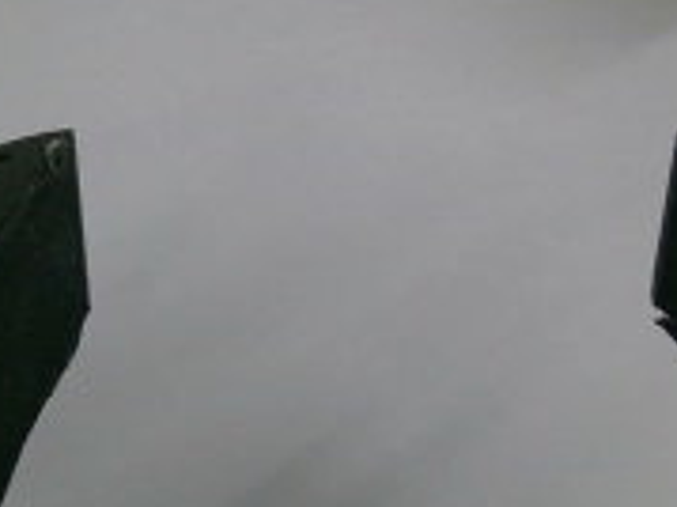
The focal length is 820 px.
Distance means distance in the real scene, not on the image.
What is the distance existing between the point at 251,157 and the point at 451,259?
0.166 ft

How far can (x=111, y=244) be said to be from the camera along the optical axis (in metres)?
0.17

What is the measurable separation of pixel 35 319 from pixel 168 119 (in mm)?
108

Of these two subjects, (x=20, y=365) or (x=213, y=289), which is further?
(x=213, y=289)

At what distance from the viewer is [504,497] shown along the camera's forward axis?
5.99 inches

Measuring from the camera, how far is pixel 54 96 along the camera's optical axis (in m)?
0.19

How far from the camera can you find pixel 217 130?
0.19 meters

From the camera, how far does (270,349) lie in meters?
0.16

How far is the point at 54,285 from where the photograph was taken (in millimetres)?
94

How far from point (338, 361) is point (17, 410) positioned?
0.09 meters

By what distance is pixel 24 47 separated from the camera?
19.3 centimetres

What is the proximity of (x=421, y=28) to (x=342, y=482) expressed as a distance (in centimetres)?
12.9

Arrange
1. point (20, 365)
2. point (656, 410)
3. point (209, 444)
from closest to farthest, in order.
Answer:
point (20, 365) < point (209, 444) < point (656, 410)

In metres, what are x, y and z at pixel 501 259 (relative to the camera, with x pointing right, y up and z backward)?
(0.036, -0.001, -0.183)

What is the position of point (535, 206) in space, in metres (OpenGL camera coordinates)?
(0.046, 0.011, -0.194)

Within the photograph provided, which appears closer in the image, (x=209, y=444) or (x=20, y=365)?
(x=20, y=365)

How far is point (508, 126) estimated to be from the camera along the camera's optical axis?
8.16 inches

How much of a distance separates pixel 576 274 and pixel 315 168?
0.207ft

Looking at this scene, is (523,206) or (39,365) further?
(523,206)

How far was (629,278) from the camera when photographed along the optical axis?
0.19 m

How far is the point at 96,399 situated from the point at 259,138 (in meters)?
0.07

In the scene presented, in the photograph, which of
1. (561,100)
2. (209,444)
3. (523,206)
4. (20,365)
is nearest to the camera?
(20,365)

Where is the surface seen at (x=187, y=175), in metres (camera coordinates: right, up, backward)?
(-0.033, 0.017, -0.180)
